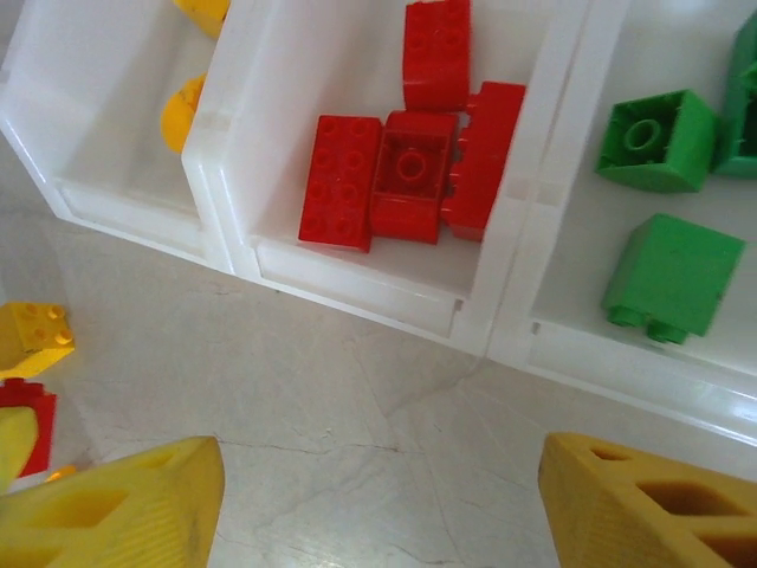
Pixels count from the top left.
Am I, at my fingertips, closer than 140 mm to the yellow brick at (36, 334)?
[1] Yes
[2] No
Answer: 2
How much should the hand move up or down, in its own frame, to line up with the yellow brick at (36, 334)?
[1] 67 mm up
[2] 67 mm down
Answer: 2
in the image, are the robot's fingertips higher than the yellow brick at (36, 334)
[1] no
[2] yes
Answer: 1
